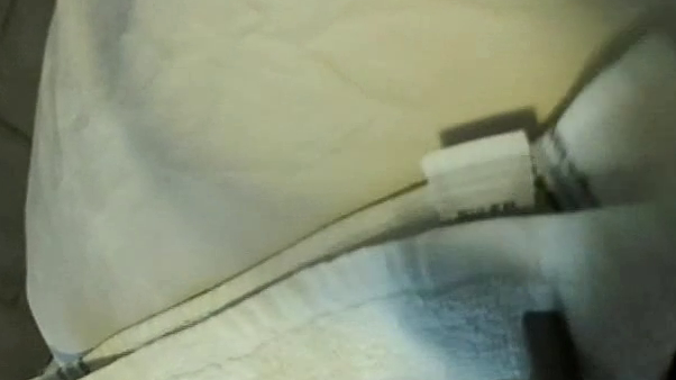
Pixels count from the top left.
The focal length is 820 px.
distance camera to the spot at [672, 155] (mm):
183
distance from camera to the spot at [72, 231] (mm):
297
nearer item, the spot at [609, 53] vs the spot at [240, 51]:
spot at [609, 53]
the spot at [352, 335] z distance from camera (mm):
221
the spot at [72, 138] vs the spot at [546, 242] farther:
spot at [72, 138]
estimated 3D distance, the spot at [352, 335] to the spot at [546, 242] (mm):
70
